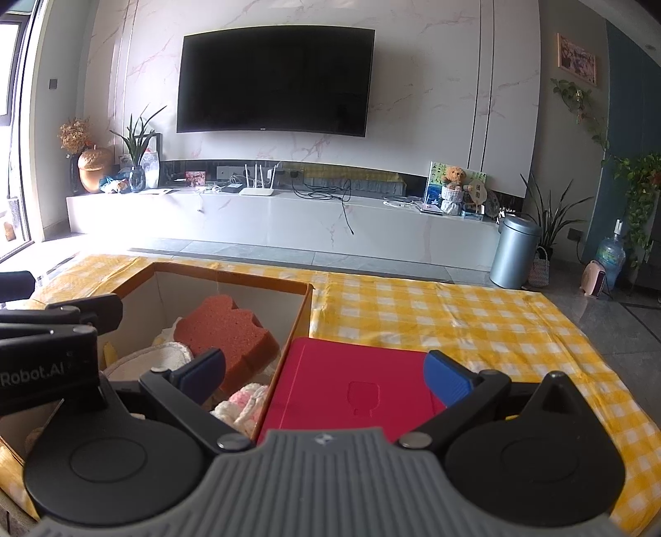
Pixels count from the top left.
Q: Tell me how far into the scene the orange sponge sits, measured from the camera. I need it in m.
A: About 0.28m.
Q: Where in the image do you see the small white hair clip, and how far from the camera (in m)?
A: Not visible.
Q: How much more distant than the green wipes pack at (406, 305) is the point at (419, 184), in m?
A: Not in frame.
